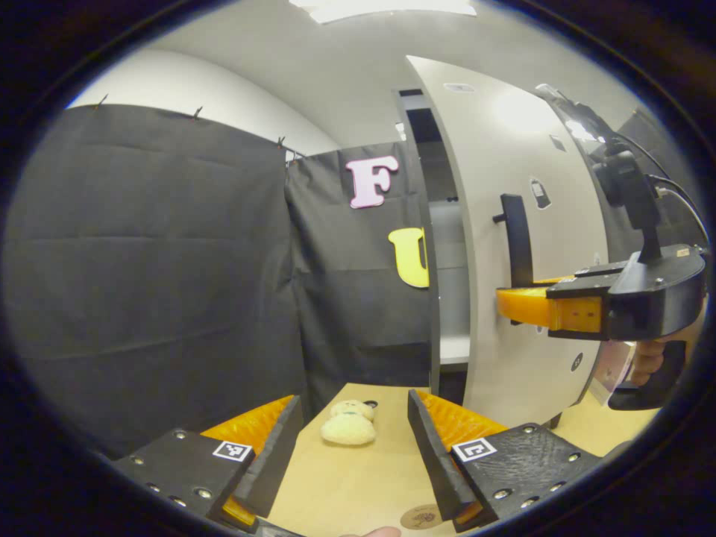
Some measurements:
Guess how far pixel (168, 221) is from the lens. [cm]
72.5 cm.

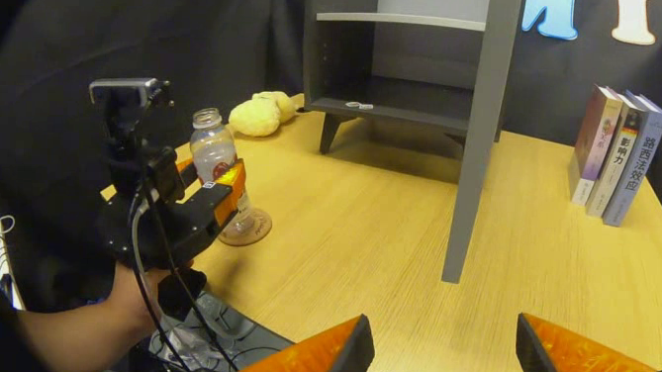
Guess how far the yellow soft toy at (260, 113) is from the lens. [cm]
69.0 cm.

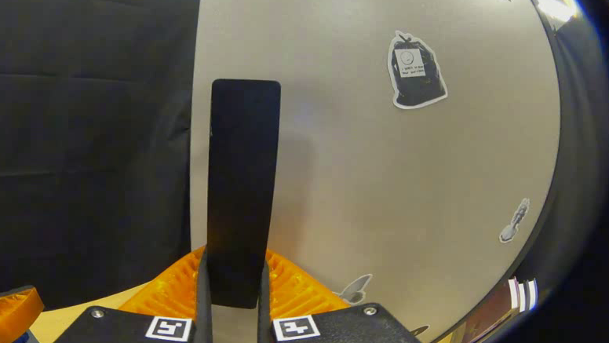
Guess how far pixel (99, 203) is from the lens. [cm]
59.7 cm.

